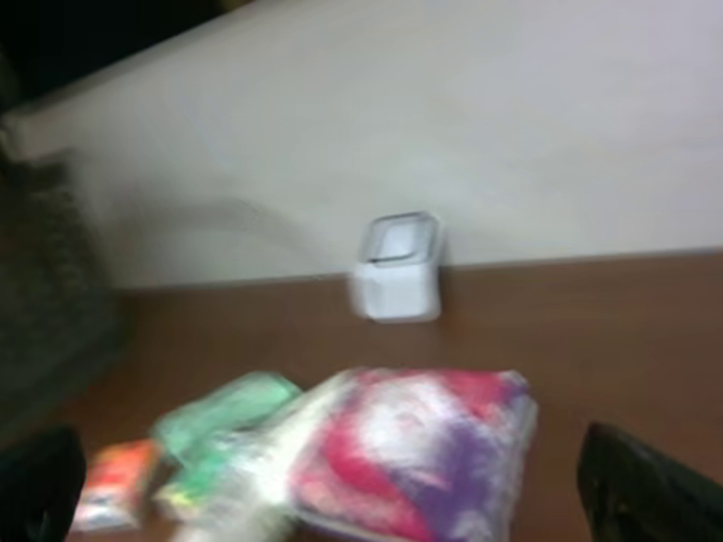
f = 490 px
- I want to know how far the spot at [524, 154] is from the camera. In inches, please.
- About 22.8in.
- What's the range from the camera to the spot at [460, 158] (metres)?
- Close to 0.611m.
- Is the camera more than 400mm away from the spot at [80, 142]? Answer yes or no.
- yes
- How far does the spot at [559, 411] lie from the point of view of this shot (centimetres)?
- Looks like 37.7cm.
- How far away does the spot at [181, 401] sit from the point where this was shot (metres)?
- Around 0.519m.
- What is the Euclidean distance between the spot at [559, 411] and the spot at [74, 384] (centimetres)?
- Best guess: 58.1cm.
